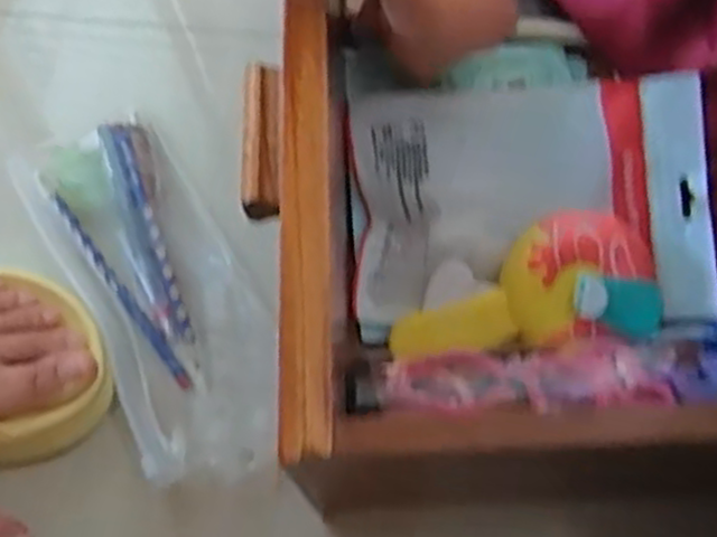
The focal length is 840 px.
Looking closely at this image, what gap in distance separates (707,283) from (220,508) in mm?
269

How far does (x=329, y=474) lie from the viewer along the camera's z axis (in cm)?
42.9

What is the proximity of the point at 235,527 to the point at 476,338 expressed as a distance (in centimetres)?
15.4

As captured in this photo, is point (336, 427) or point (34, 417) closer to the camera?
point (336, 427)

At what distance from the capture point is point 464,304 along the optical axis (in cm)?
41.2

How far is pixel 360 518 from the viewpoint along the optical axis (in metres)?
0.42

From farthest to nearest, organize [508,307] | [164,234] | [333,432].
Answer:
[164,234]
[508,307]
[333,432]

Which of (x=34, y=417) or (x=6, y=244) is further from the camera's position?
(x=6, y=244)

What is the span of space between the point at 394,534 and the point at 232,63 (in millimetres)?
318

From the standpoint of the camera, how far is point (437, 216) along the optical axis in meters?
0.42

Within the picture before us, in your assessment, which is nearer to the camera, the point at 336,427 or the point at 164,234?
the point at 336,427

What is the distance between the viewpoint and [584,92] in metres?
0.43

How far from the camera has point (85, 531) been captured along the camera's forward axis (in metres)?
0.42

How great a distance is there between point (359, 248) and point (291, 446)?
171 mm

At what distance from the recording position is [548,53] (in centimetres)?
49.2

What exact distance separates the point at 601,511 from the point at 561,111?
19.9cm

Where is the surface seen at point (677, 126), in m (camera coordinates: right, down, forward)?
(0.164, -0.073, 0.435)

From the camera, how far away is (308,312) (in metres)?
0.31

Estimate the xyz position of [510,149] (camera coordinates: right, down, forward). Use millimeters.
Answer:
(77, -60, 426)

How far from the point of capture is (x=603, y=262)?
39.7 centimetres

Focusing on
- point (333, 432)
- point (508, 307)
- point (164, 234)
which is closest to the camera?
point (333, 432)

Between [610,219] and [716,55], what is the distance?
12.7 cm

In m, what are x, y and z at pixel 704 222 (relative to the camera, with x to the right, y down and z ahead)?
(0.176, -0.024, 0.431)
